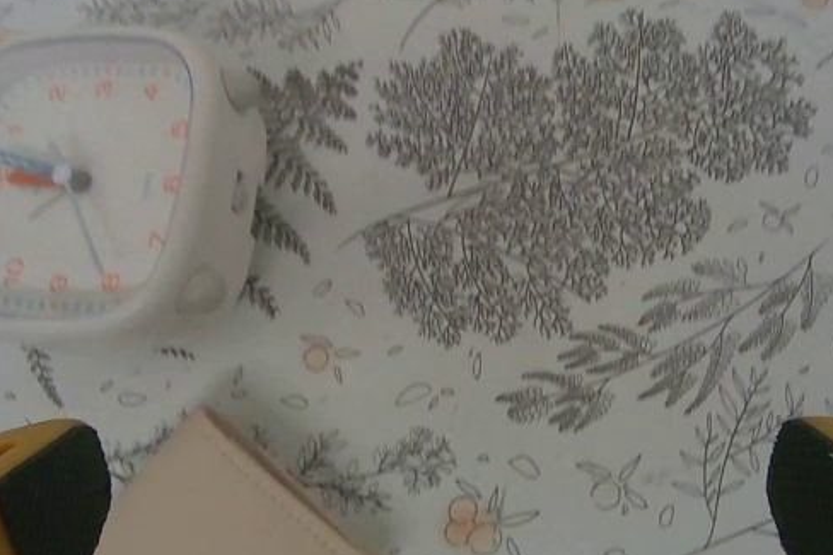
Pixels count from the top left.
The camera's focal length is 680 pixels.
I need to move sideways to line up with the clock at pixel column 74, row 183, and the move is 10 cm to the left.
The horizontal and vertical correction to target the wallet at pixel column 238, row 533 is 6 cm to the left and 10 cm down.
In the gripper's forward direction, the gap from the tips to the wallet at pixel column 238, row 533 measures 6 cm.
